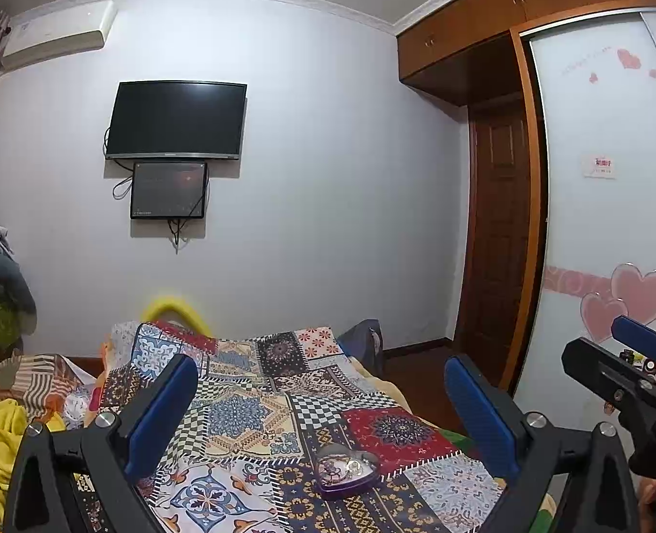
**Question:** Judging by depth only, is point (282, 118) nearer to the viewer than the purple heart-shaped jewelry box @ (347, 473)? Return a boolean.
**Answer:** false

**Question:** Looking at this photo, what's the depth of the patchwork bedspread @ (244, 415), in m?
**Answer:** 0.502 m

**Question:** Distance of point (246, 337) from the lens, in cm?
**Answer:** 163.9 cm

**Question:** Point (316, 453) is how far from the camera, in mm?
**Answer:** 430 mm

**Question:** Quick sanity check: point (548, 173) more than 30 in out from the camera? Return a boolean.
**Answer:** true

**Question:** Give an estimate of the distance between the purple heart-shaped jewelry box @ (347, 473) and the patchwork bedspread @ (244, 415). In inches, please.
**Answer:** 9.4 in

